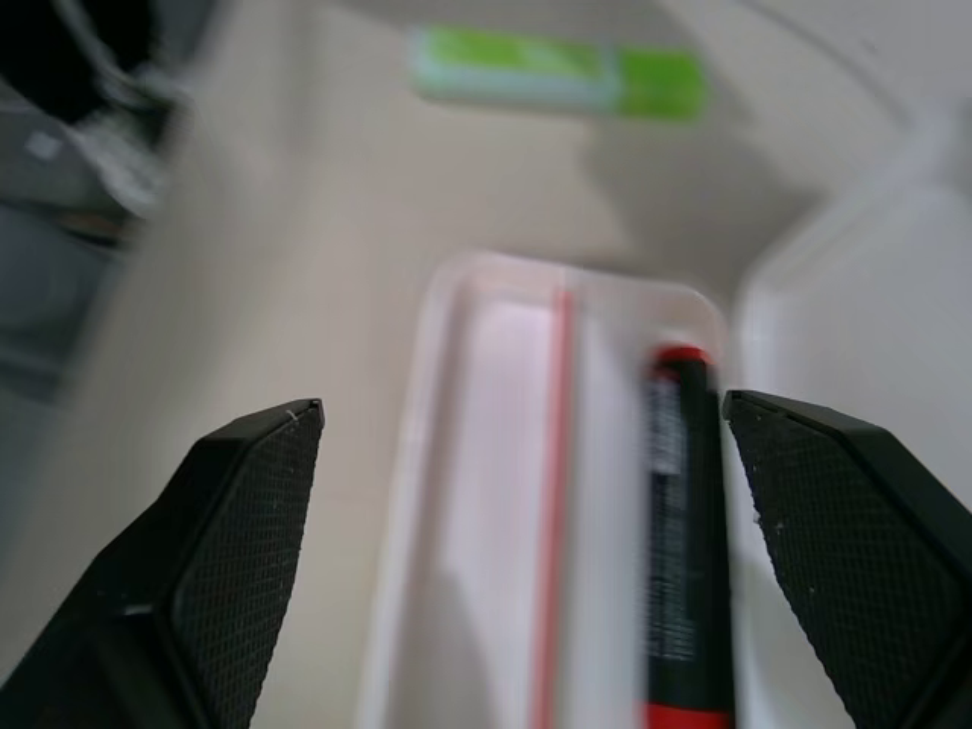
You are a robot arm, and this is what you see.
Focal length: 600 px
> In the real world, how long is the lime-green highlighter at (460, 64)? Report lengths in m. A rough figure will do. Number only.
0.11
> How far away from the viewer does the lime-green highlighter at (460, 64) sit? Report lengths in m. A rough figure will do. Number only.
0.21
